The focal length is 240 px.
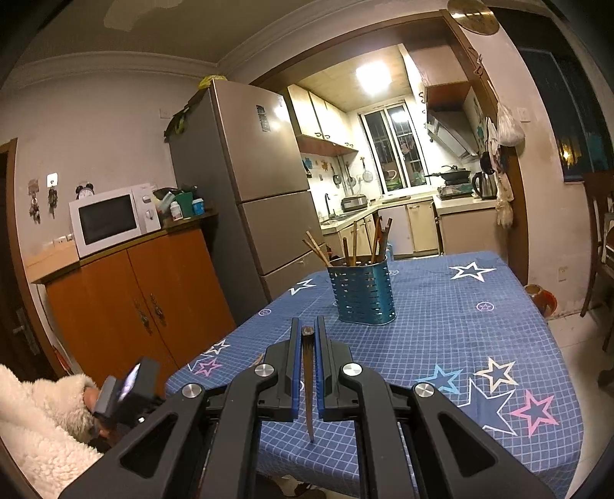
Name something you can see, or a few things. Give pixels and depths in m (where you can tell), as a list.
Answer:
- dark chopstick [308, 388]
- holder [361, 294]: 0.494 m

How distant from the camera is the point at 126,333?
2.365 ft

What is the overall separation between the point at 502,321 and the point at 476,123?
6.296 feet

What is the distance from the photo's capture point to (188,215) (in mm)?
1029

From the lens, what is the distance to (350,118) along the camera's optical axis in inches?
124.11

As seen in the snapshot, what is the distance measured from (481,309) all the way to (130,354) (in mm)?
1169

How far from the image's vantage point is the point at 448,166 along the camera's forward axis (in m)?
2.115

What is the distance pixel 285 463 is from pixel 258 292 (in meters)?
0.951

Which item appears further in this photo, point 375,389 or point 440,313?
point 440,313

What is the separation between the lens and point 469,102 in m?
1.248

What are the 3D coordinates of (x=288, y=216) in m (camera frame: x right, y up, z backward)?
(-0.092, 0.242, -1.247)

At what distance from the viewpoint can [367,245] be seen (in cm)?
245.3

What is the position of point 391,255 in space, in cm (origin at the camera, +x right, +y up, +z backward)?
(108.5, 8.3, -287.9)

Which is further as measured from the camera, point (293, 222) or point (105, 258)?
point (293, 222)

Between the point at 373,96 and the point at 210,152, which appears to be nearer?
the point at 210,152

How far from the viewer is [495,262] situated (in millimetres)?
556

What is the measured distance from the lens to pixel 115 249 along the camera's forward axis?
0.730m

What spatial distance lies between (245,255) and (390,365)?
0.898 meters
